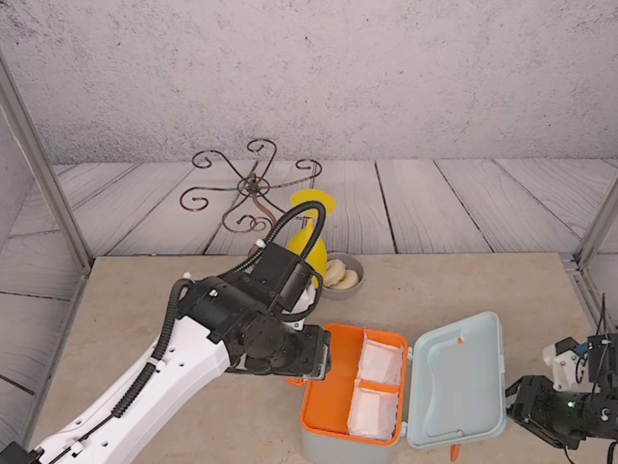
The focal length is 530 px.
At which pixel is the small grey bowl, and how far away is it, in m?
(352, 263), 1.141 m
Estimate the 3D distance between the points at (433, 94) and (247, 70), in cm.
34.2
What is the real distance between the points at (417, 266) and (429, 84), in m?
0.419
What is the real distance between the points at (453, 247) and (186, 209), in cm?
68.2
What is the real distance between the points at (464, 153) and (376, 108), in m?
0.214
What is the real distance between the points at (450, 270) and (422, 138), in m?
0.320
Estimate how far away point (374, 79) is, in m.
0.953
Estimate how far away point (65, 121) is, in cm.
100.8
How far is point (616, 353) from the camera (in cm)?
62.3
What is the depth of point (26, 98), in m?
0.967
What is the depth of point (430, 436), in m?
0.808
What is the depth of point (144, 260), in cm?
123.7
